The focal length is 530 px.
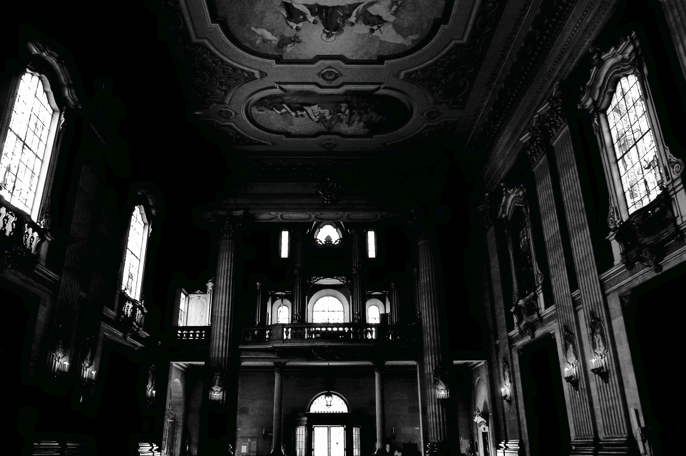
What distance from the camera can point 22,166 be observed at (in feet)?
31.5

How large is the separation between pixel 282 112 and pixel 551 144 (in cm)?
799

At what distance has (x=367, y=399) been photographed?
2030cm

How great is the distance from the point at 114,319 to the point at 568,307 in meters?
10.7

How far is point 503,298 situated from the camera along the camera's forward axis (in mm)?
15883

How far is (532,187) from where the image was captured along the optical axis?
14.1m

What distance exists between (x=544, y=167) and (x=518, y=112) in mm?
2231

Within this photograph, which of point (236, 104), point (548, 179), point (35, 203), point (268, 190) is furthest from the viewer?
point (268, 190)

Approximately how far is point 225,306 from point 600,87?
1229 centimetres

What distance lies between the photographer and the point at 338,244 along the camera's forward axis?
69.3ft

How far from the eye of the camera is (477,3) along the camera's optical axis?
1260 centimetres

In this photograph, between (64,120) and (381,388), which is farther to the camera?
(381,388)

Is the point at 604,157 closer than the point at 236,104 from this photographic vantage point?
Yes

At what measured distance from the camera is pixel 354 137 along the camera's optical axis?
1790 centimetres

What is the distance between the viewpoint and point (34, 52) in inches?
385

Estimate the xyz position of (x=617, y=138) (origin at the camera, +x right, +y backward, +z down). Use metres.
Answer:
(5.27, -10.48, -1.68)

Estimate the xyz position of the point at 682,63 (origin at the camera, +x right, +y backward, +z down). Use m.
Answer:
(4.97, -8.10, -2.39)

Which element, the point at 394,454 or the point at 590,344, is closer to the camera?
the point at 590,344

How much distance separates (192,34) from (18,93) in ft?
16.8

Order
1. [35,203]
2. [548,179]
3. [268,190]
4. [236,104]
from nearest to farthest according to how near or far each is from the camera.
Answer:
1. [35,203]
2. [548,179]
3. [236,104]
4. [268,190]

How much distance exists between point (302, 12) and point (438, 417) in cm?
1184

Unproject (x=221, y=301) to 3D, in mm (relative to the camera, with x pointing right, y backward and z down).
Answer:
(-4021, -17385, 2473)

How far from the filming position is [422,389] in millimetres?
16783
